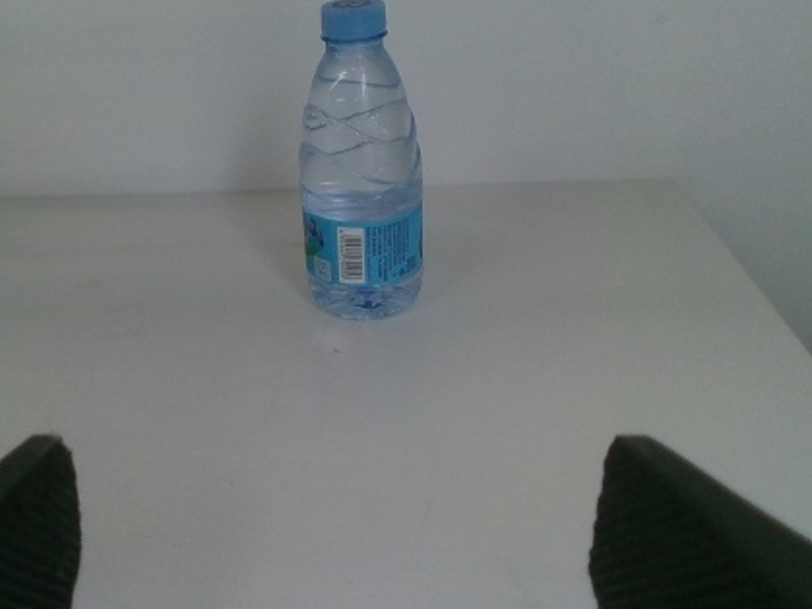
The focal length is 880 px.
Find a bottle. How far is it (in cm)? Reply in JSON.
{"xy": [359, 130], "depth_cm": 44.5}
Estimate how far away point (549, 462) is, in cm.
37.7
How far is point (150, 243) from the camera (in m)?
0.593
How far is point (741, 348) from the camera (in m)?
0.445
